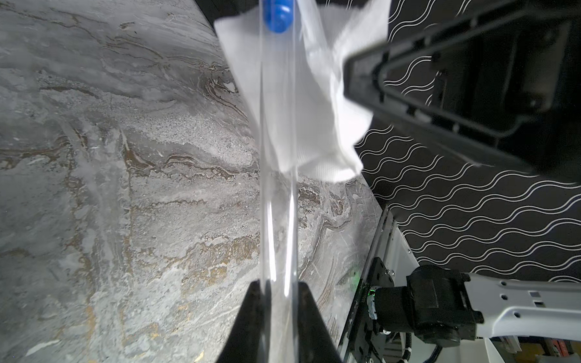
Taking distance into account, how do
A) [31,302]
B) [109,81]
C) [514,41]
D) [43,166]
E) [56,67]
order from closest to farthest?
[514,41] < [31,302] < [43,166] < [56,67] < [109,81]

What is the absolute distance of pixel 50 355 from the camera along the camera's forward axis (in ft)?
0.452

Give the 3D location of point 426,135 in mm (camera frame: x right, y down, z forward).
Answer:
(66, -22, 109)

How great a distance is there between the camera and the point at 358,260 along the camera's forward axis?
0.442m

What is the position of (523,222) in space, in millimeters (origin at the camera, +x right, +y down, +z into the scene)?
(510, 83, 504)

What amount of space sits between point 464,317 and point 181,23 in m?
0.551

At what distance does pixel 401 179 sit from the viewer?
1.969ft

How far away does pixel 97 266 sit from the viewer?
0.547 feet

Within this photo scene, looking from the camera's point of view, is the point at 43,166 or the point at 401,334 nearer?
the point at 43,166

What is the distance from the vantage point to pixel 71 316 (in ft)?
0.489

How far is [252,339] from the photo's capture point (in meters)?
0.067

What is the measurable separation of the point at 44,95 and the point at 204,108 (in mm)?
153

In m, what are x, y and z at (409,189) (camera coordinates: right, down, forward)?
(0.317, 0.018, 0.600)

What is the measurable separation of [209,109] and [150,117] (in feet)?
0.273

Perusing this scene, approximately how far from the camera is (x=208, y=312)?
0.214m

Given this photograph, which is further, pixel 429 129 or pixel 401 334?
pixel 401 334

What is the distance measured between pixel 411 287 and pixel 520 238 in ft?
1.196

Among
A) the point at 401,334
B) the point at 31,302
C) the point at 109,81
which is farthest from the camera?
the point at 401,334

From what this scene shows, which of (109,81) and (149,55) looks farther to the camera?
(149,55)

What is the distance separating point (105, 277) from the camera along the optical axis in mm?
168

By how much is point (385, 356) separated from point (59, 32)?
587 mm

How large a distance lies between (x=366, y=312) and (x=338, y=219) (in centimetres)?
15.3

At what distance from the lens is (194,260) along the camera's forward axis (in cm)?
22.0
